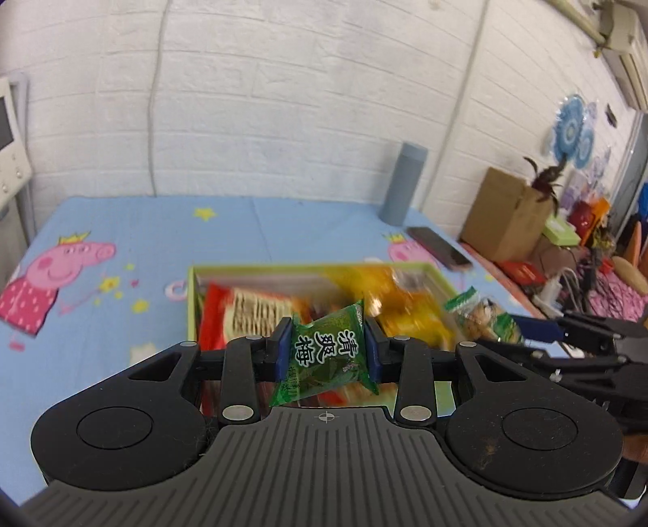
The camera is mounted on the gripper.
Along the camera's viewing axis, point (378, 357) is 4.1 in out.
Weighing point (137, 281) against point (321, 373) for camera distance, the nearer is point (321, 373).
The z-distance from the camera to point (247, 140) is 21.2 in.
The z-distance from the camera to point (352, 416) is 2.4 in.
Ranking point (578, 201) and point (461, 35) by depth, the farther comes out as point (578, 201).
